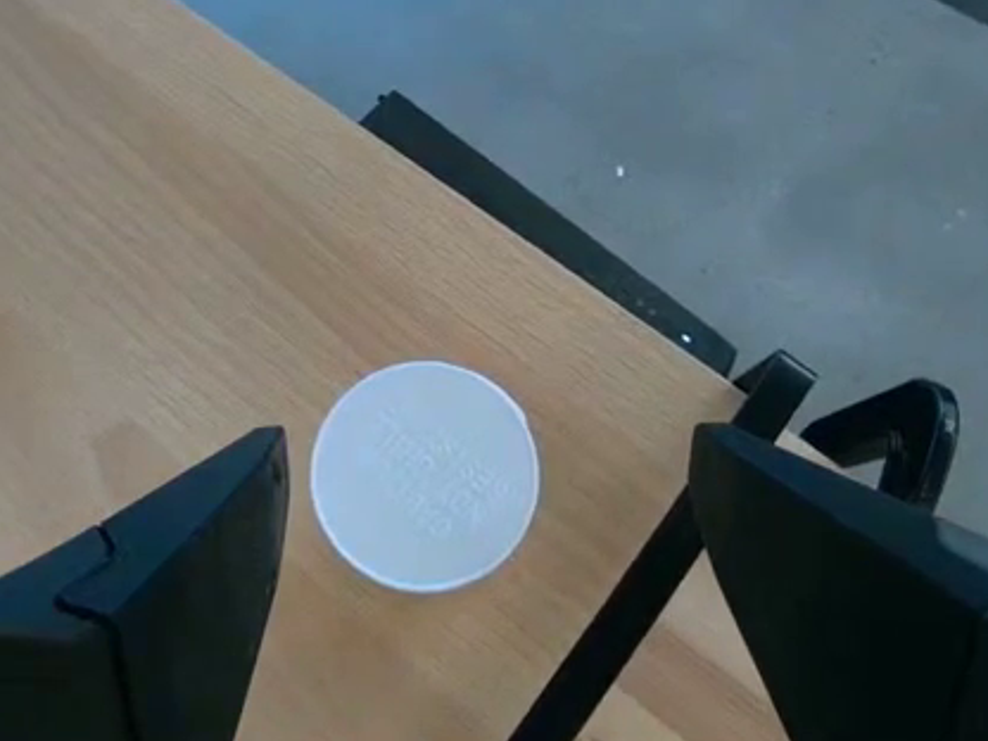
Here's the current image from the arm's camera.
- How far is it, along the gripper's heading, from the fingertips to the white cap near (423, 478)? No need to be exact.
- 0.03 metres
- Identify whether the white cap near (423, 478) is left or right of the gripper in the image.
- Left
